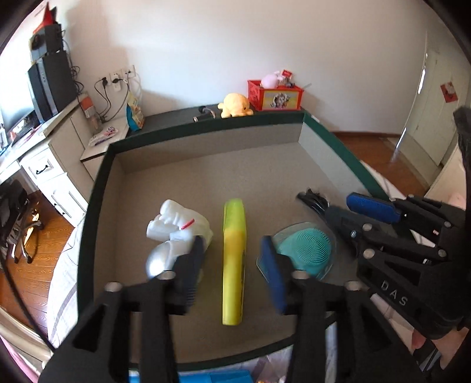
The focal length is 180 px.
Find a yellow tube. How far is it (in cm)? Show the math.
Pixel: (233, 262)
Endpoints: (223, 261), (245, 262)
Size in the image = sqrt((245 - 223)**2 + (262 - 261)**2) = 22 px
Real size ~ 1.7 cm
Depth = focal length * real size / size in the image = 180 * 1.7 / 22 = 13.9 cm
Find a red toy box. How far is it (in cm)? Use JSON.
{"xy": [275, 96], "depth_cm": 99.0}
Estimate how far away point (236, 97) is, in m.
0.900
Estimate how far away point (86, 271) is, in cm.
9.5
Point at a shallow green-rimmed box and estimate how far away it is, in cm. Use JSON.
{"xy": [97, 188], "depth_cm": 14.7}
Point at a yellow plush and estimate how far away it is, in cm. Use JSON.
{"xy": [235, 105], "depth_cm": 90.6}
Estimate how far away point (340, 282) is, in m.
0.132
